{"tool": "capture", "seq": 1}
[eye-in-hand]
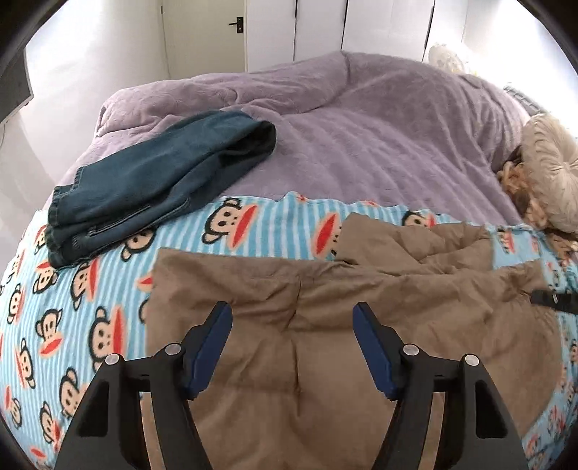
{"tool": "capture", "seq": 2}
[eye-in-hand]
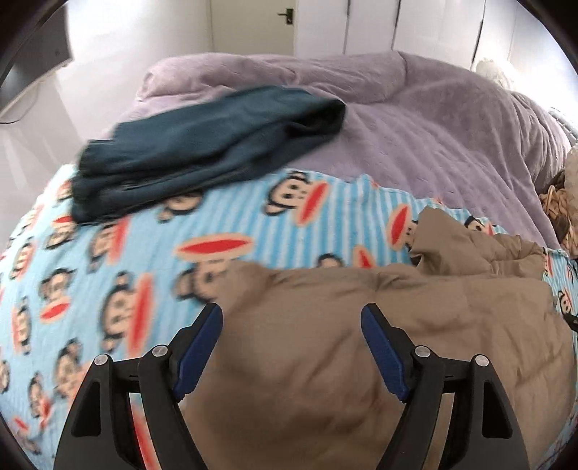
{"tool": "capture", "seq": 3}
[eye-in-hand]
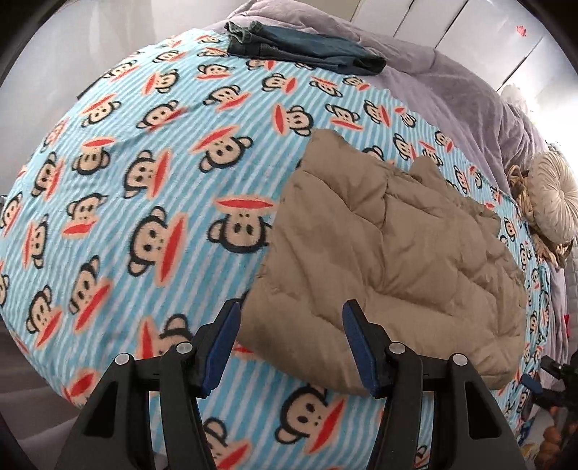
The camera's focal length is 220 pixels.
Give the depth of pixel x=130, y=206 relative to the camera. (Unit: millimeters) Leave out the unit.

216

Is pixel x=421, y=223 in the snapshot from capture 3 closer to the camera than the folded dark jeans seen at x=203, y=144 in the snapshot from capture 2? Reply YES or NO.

YES

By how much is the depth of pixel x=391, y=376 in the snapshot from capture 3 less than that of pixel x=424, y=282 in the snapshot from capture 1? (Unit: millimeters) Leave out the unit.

125

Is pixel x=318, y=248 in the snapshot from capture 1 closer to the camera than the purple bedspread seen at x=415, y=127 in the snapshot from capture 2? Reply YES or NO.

YES

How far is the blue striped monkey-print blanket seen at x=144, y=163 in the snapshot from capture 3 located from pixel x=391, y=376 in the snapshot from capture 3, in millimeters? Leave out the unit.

329

